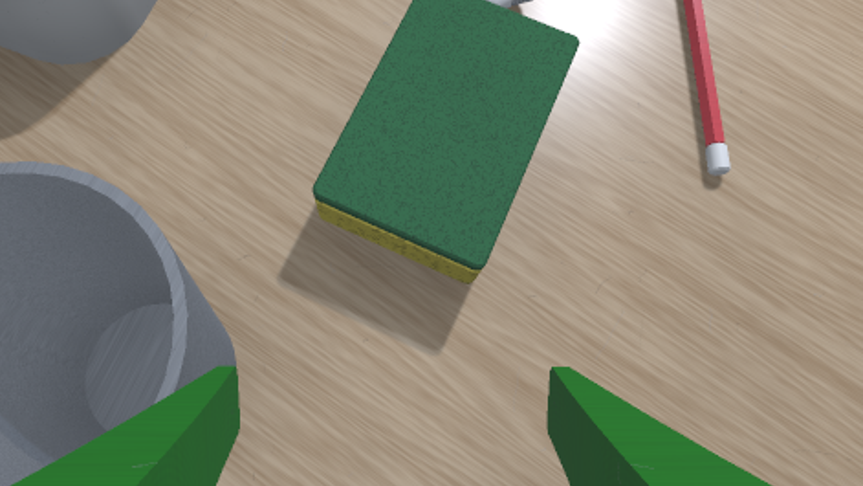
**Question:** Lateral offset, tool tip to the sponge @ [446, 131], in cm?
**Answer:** That's 2.0 centimetres to the right.

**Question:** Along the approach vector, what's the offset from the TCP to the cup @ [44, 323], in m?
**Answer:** 0.070 metres along the approach axis.

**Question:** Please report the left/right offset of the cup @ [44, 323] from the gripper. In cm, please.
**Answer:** 11.7 centimetres to the left.

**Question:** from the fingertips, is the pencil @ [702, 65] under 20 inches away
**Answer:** Yes

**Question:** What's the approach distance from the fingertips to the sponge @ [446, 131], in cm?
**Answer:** Around 11.6 centimetres to go.

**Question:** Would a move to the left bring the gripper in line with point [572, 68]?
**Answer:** No

